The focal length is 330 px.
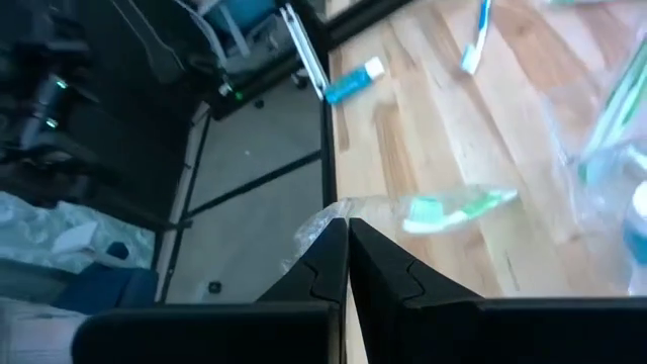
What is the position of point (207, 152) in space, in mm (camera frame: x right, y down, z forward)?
(-905, -228, 2604)

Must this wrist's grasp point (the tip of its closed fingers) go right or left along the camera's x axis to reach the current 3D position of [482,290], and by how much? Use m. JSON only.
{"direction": "right", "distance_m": 0.117}

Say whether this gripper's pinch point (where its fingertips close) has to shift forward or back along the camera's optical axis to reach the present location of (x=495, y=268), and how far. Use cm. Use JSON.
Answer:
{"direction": "forward", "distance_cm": 15.3}

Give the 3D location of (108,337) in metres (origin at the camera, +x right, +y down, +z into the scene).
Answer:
(-0.022, 0.016, 0.033)

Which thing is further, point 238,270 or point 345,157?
point 238,270

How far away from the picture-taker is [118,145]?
2303 millimetres

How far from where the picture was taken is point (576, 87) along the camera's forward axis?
0.976ft

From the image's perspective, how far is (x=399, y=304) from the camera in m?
0.060

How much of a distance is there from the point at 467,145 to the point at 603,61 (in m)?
0.135

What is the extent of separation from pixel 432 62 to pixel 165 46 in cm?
44.8

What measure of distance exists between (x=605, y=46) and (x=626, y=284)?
0.725 ft

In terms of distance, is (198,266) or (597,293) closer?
(597,293)

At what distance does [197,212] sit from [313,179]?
0.968 m

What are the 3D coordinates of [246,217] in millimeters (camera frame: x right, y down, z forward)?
(-437, 212, 1895)

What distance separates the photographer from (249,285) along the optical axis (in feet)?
5.265

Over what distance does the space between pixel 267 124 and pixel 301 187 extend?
729mm

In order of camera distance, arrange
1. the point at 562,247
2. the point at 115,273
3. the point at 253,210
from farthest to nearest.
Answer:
the point at 253,210 → the point at 115,273 → the point at 562,247

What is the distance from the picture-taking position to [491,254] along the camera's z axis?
270 millimetres

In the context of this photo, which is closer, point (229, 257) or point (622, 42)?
point (622, 42)

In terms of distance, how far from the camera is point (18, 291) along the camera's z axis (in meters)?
1.186

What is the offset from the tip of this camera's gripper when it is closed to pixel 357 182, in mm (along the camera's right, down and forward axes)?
(31, -17, 284)

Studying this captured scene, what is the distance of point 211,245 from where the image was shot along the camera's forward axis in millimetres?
1957

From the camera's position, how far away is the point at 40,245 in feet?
5.412

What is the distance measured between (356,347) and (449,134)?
0.231 m

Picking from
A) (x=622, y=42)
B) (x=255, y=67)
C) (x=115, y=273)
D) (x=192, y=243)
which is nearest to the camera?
(x=622, y=42)

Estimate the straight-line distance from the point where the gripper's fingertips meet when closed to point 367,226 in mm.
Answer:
13

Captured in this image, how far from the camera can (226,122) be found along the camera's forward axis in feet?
8.770
